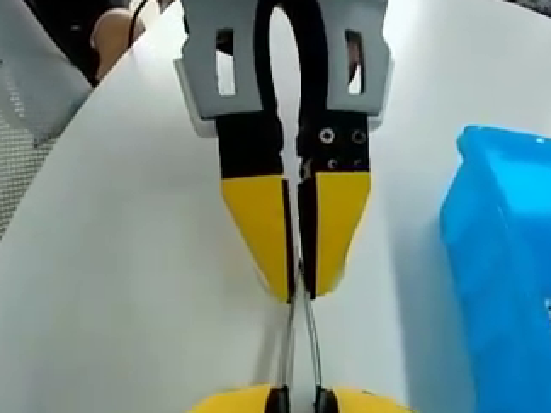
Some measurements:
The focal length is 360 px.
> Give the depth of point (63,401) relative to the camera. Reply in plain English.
The depth at point (63,401) is 11.2 cm.
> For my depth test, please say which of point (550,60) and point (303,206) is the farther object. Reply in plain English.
Looking at point (550,60) and point (303,206), the one further back is point (550,60).
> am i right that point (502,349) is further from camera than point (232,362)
No
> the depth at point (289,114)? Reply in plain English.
The depth at point (289,114) is 23.0 cm.
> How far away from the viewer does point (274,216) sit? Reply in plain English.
The depth at point (274,216) is 12.1 cm.
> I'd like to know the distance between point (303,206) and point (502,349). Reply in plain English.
Between point (303,206) and point (502,349), the distance is 9.0 cm.
